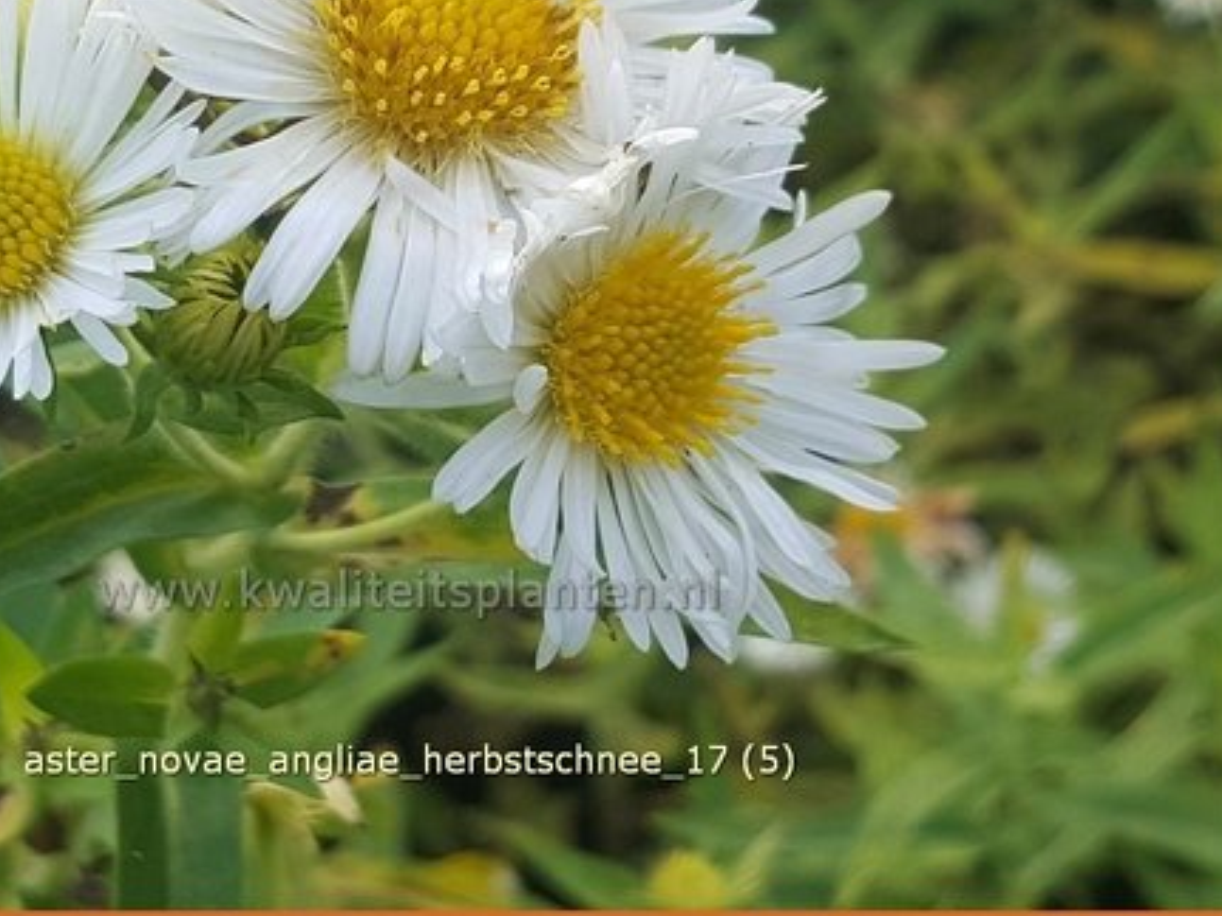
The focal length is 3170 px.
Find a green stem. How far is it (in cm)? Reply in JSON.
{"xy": [358, 531], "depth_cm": 17.6}
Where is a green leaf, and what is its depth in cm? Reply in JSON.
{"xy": [29, 531], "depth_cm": 16.7}
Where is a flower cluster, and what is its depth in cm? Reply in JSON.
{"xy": [372, 114], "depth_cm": 17.1}
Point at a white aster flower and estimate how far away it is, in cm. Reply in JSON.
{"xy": [409, 1], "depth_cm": 17.2}
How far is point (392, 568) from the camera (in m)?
0.178
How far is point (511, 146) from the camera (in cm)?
17.1
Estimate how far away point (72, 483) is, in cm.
16.9
